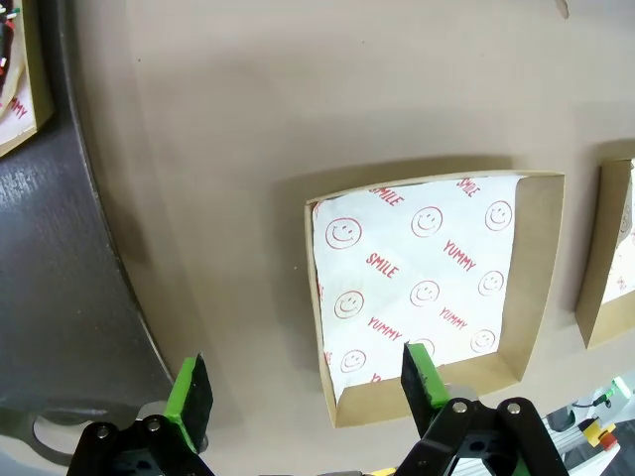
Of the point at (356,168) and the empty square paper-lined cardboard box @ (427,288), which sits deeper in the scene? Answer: The empty square paper-lined cardboard box @ (427,288).
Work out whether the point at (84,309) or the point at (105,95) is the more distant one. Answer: The point at (84,309).
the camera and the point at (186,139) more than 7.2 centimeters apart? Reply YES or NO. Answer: YES.
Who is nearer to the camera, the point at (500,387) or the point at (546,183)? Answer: The point at (546,183).
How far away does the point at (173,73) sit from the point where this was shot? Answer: 14.7 centimeters.
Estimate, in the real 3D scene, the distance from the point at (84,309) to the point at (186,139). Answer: 12.1 centimeters.
